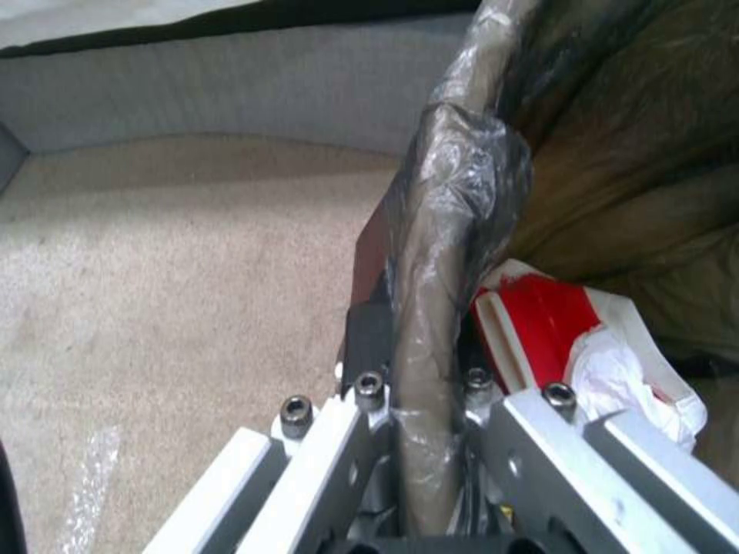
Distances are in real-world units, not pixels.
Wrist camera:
Query: how far point (327, 148) from point (269, 414)
Result: 37.2 cm
Query: How much depth separates point (65, 483) from point (200, 213)?
Result: 18.0 cm
Query: Which is farther from the spot the photo was taken from, point (123, 165) or point (200, 238)?
Result: point (123, 165)
